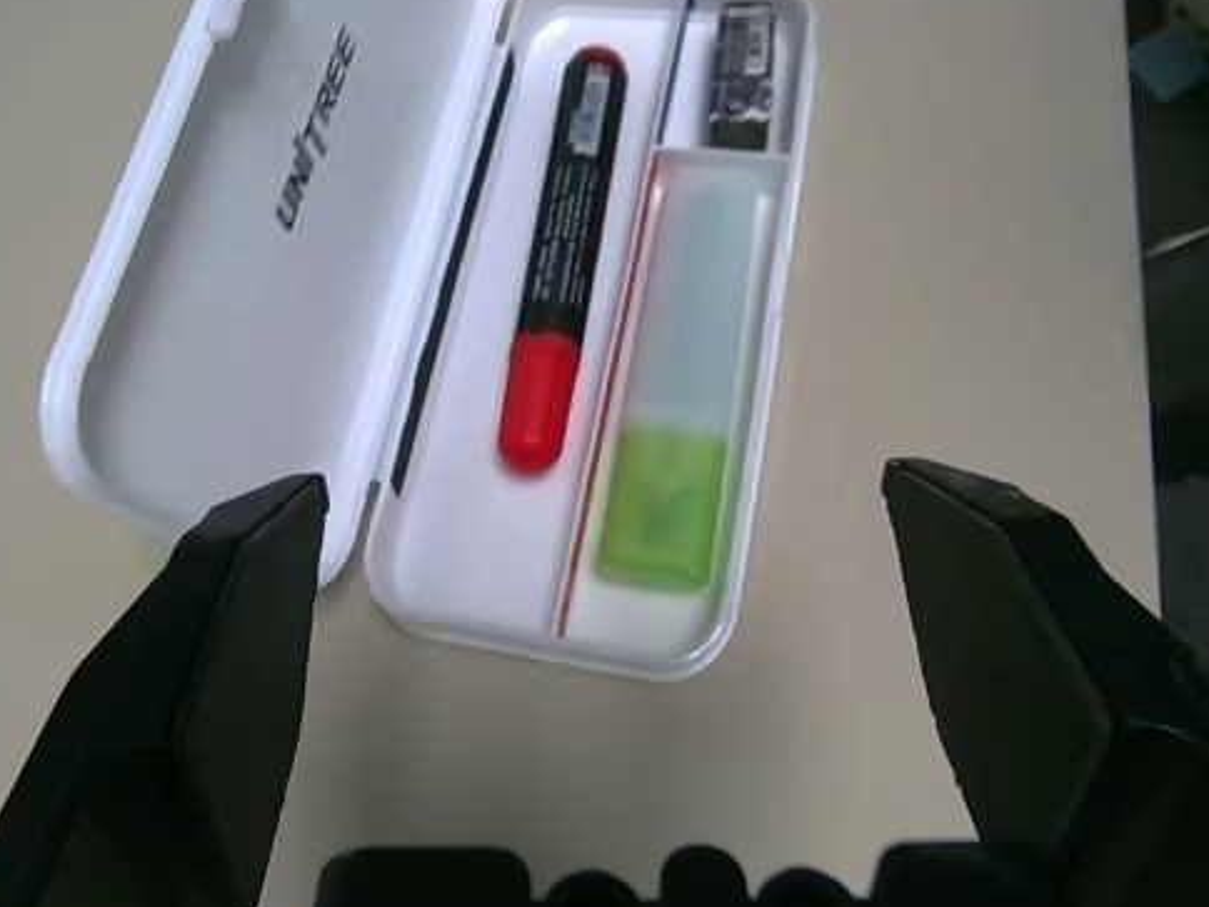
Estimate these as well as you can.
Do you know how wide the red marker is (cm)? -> 1.7 cm
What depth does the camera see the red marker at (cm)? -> 24.2 cm
